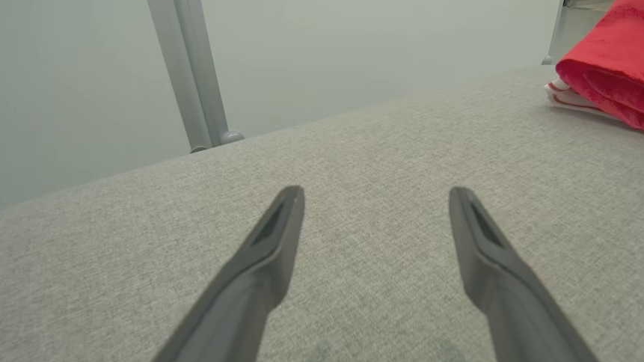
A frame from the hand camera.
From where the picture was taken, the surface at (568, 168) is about 9 in away.
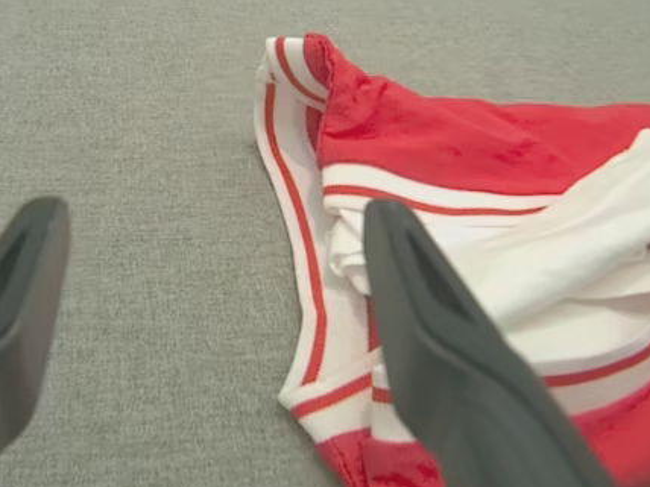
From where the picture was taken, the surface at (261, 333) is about 9 in away.
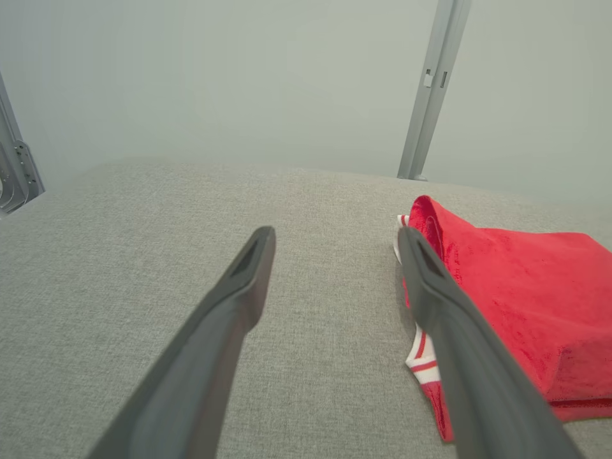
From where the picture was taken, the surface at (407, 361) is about 8 in away.
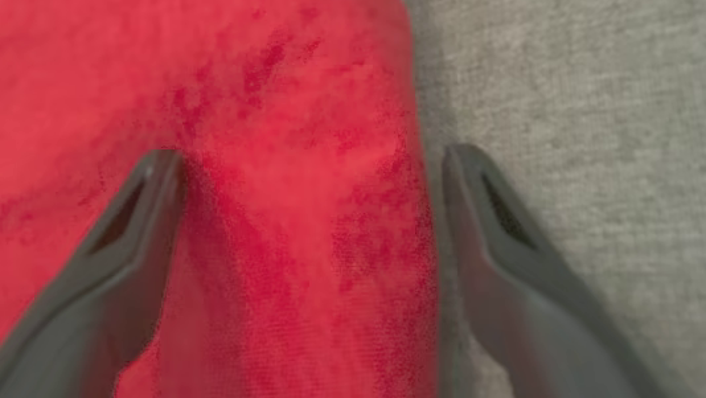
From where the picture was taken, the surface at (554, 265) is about 3 in away.
